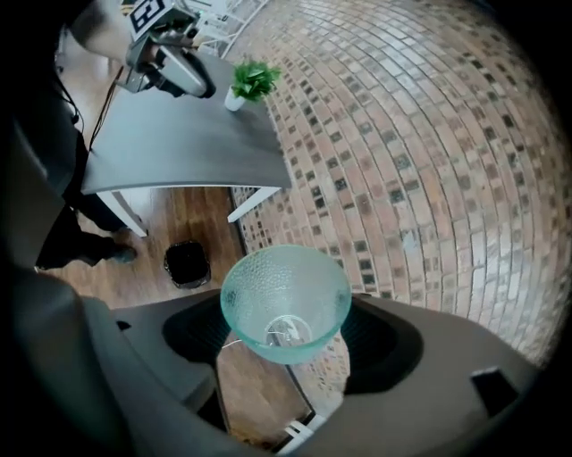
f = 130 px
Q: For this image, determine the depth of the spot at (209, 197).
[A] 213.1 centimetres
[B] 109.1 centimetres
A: B
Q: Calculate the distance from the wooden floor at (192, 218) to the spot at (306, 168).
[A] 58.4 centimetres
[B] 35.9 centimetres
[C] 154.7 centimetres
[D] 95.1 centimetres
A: D
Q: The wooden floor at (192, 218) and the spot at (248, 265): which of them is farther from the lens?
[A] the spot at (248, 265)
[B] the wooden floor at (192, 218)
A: B
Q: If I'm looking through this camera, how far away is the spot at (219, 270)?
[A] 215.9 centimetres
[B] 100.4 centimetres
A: B
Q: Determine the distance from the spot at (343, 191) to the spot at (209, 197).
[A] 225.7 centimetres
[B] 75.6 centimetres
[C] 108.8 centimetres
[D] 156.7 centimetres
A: C
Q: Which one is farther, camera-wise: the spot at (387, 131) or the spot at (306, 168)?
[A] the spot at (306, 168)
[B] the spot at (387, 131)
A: A
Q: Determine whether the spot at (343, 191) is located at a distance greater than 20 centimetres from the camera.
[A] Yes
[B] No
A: A
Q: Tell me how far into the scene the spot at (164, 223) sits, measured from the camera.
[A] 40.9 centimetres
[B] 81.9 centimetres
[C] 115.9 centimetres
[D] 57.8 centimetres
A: B
